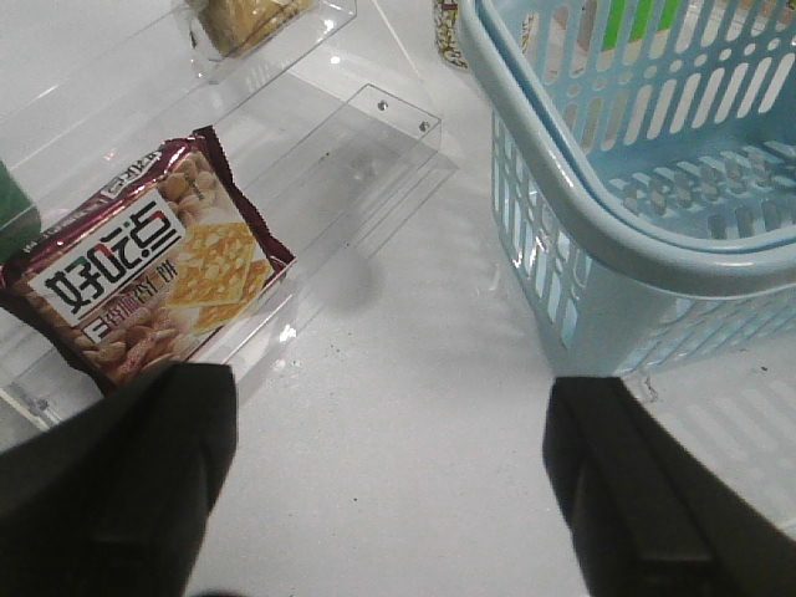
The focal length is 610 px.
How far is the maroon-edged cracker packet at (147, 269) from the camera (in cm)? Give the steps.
Physical span ≈ 13.5 cm
Endpoints: (53, 342), (243, 196)
Apparent span = sqrt((243 - 53)^2 + (342 - 196)^2) = 240 px
Depth = focal length * physical span / apparent span = 610 * 13.5 / 240 = 34.3 cm
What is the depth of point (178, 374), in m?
0.10
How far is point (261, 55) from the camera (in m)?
0.42
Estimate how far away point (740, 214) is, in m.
0.46
